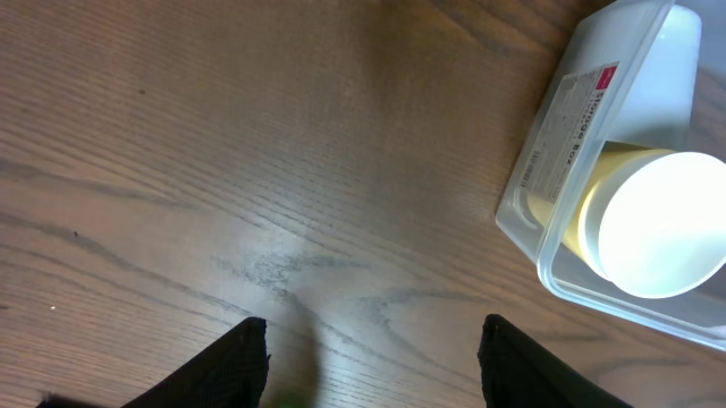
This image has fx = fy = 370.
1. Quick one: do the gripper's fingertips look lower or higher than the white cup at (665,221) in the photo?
In the photo, the gripper's fingertips appear lower than the white cup at (665,221).
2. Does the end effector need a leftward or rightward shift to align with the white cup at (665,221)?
Pretty sure it's right.
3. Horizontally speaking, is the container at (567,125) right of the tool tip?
Yes.
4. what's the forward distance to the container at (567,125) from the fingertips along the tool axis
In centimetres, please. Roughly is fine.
Approximately 15 centimetres.
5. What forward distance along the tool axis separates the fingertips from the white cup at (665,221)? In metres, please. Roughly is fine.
Roughly 0.09 metres ahead of the tips.
